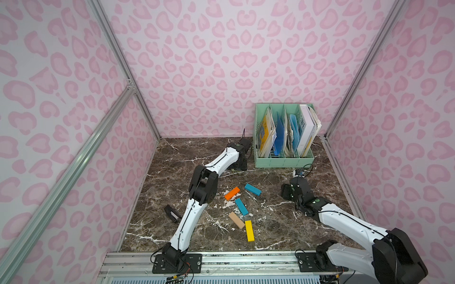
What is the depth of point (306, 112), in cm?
98.4
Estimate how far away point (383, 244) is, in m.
0.420
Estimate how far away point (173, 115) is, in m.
1.140
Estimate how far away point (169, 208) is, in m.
0.919
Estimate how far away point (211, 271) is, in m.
0.740
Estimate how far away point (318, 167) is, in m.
1.070
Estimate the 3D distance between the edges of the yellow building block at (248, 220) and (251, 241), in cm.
9.5
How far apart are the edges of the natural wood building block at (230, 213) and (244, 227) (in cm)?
9.3
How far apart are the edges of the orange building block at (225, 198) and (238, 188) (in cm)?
9.2
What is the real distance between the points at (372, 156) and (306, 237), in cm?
52.8
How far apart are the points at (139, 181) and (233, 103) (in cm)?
73.5
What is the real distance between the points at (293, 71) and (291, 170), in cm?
55.2
